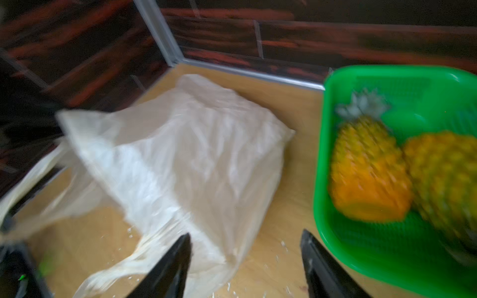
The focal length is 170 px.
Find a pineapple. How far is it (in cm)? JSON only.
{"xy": [371, 195], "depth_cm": 22.6}
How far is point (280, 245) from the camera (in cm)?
30.7
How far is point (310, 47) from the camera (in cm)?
45.3
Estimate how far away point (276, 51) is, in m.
0.517
